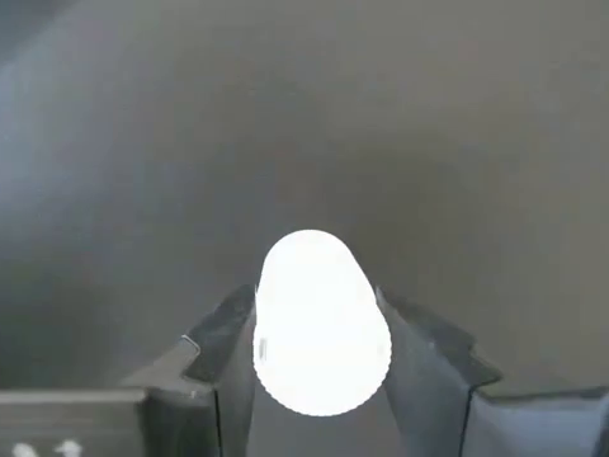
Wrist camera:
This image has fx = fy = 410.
Looking at this photo, what's the depth of the point at (520, 27) (centimetres)?
14 cm.
Please tell me the depth of the point at (426, 133) as seen from the camera. (Unit: centimetres)
Close to 14 cm.
Estimate the camera's range to the point at (36, 199). (Unit: centimetres)
The point at (36, 199) sits about 15 cm away.
Tell me the distance from the viewpoint to the point at (464, 88). (Unit: centimetres)
It's 14 cm away.
What's the as-the-crow-flies distance from the point at (376, 422) to the point at (426, 133) (centimetres)?
It's about 11 cm.
Could you estimate how far the point at (344, 37) is from the camera (centimetres)?
Close to 14 cm.
what is distance of the point at (376, 422) to the camera
(Unit: centimetres)
I'd say 16 cm.
